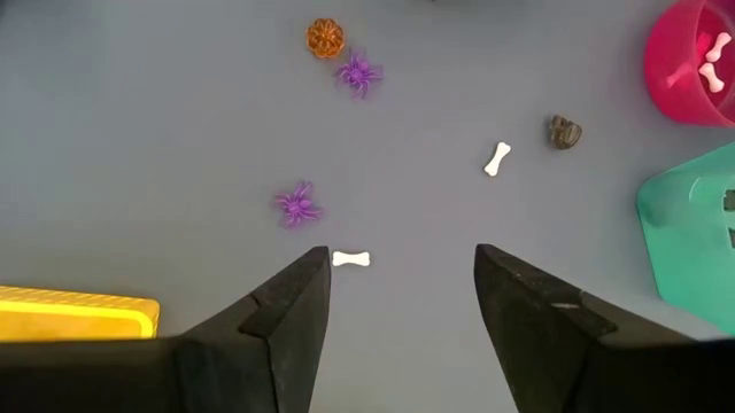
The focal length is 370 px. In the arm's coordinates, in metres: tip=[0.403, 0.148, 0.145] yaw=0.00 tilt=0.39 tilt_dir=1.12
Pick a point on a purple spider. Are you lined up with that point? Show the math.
Purple spider: at (300, 205)
Spot straight below the gripper: (344, 230)
Error right in the image ≈ -0.029 m
Error up in the image ≈ 0.016 m
Image right, in the arm's axes = (cos(yaw), sin(yaw)) = (cos(0.00), sin(0.00)) = (1.000, 0.000)
Image up, in the arm's axes = (-sin(yaw), cos(yaw)) = (0.000, 1.000)
Move = error right · image right + error up · image up = -0.029 · (1.000, 0.000) + 0.016 · (0.000, 1.000) = (-0.029, 0.016) m
Target = tip + move = (0.403, 0.148) + (-0.029, 0.016) = (0.374, 0.164) m
Distance to move = √((-0.029)² + 0.016²) = 0.033 m
Lined up (within 0.02 m)? 0.033 ≥ 0.02, so no
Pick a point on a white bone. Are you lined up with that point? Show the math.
White bone: at (351, 258)
Spot straight below the gripper: (344, 230)
Error right in the image ≈ 0.005 m
Error up in the image ≈ -0.019 m
Image right, in the arm's axes = (cos(yaw), sin(yaw)) = (cos(0.00), sin(0.00)) = (1.000, 0.000)
Image up, in the arm's axes = (-sin(yaw), cos(yaw)) = (0.000, 1.000)
Move = error right · image right + error up · image up = 0.005 · (1.000, 0.000) + (-0.019) · (0.000, 1.000) = (0.005, -0.019) m
Target = tip + move = (0.403, 0.148) + (0.005, -0.019) = (0.408, 0.129) m
Distance to move = √(0.005² + (-0.019)²) = 0.01965 m
Lined up (within 0.02 m)? 0.01965 < 0.02, so yes
